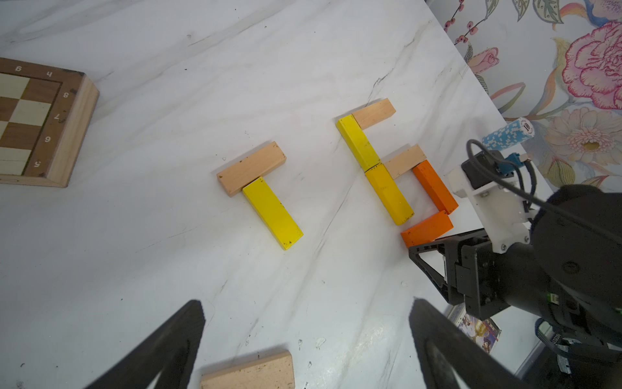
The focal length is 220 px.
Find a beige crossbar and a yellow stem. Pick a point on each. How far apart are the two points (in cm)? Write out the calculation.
Beige crossbar: pixel (251, 168), depth: about 28.2 cm
Yellow stem: pixel (272, 212), depth: about 27.2 cm
Difference across the image: about 6.0 cm
Depth difference = 28.2 - 27.2 = 1.0 cm
Straight-line distance = sqrt(difference across the image^2 + depth difference^2) = sqrt(6.0^2 + 1.0^2) = 6.1 cm
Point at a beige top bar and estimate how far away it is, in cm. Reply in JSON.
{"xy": [373, 112], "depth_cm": 37.5}
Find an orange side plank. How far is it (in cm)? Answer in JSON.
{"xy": [434, 187], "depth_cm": 36.0}
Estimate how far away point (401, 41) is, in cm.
48.7
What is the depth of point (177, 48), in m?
0.32
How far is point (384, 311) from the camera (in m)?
0.29
